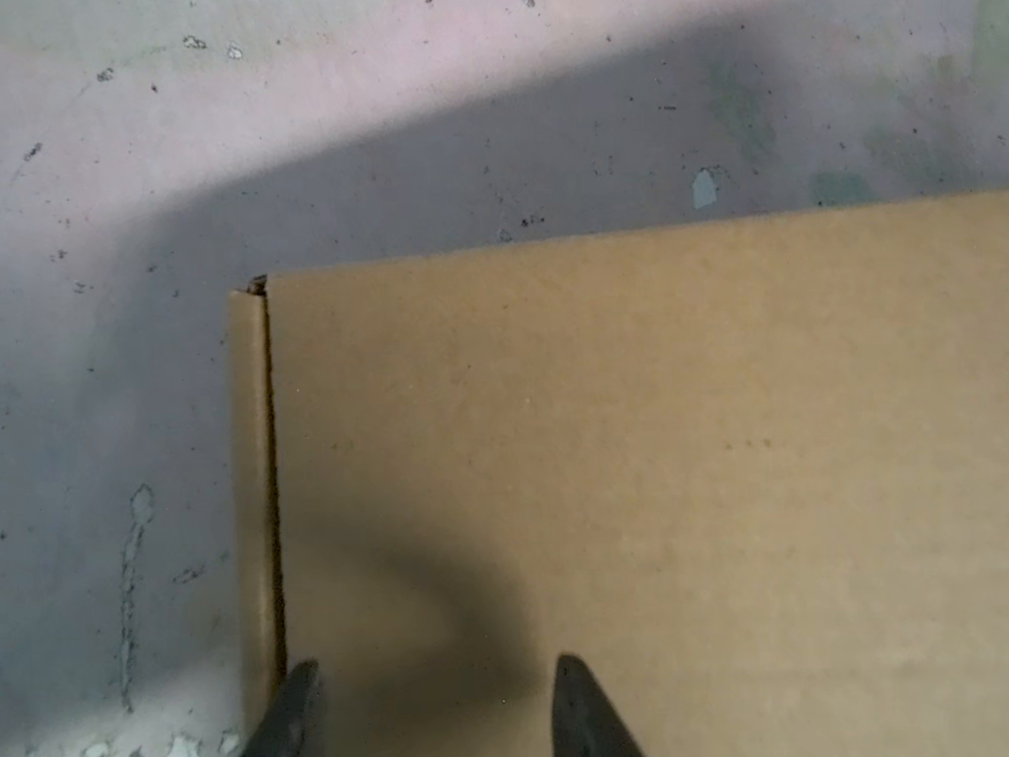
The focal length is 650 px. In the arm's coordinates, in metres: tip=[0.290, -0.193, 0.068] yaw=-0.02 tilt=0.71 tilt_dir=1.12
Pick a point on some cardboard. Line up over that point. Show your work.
Cardboard: at (856, 468)
Where the gripper would land: (401, 662)
Gap right in the image ≈ 0.069 m
Gap up in the image ≈ 0.027 m
Image right, in the arm's axes = (cos(yaw), sin(yaw)) = (cos(-0.02), sin(-0.02)) = (1.000, -0.020)
Image up, in the arm's axes = (-sin(yaw), cos(yaw)) = (0.020, 1.000)
Move = gap right × image right + gap up × image up = 0.069 × (1.000, -0.020) + 0.027 × (0.020, 1.000) = (0.070, 0.026) m
Goal = tip + move = (0.290, -0.193) + (0.070, 0.026) = (0.360, -0.167) m
Distance to move = √(0.070² + 0.026²) = 0.075 m
Lined up before moving (within 0.02 m)? 0.075 ≥ 0.02, so no
